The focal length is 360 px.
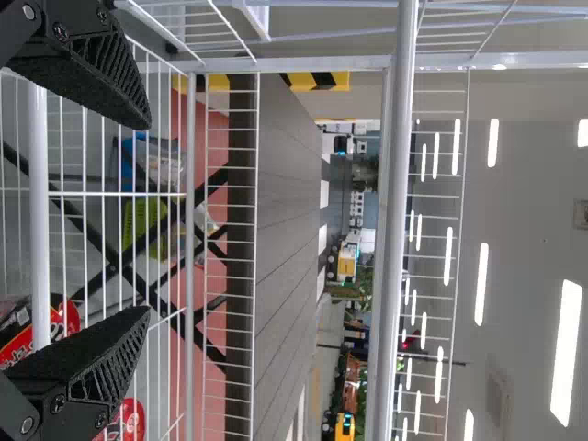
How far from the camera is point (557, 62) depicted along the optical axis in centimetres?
42.0

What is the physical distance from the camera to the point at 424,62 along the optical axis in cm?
45.0

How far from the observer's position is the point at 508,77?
1.342m

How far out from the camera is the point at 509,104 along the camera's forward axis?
1.680 metres
